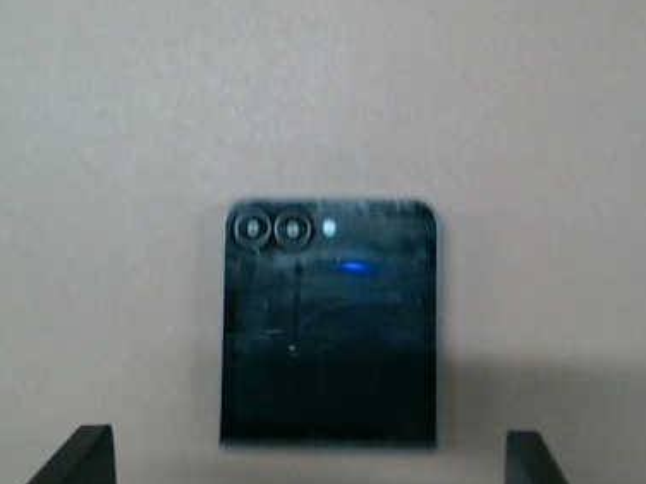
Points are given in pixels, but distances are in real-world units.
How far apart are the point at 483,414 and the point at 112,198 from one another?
150mm

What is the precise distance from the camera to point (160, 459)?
23.8 centimetres

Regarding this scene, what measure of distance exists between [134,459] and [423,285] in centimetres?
11.7

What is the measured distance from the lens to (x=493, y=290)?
9.04 inches

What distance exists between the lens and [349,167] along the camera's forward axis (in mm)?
233

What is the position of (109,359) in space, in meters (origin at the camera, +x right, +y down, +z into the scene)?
(-0.075, 0.041, 0.239)

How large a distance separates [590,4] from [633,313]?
0.110 metres

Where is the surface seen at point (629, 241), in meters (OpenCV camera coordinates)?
(0.107, 0.000, 0.226)

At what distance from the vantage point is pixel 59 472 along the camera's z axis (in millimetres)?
132

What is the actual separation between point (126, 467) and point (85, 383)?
0.033m

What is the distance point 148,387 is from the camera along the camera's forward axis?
0.782 ft

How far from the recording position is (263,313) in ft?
0.736

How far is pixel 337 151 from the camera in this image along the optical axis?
9.20 inches

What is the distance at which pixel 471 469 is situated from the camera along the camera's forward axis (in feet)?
0.754

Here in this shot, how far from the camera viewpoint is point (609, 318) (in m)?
0.227

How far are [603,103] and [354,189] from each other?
9.3 centimetres

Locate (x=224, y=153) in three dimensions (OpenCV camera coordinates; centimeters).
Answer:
(-3.5, -3.2, 23.7)

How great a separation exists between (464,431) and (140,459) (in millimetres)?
113
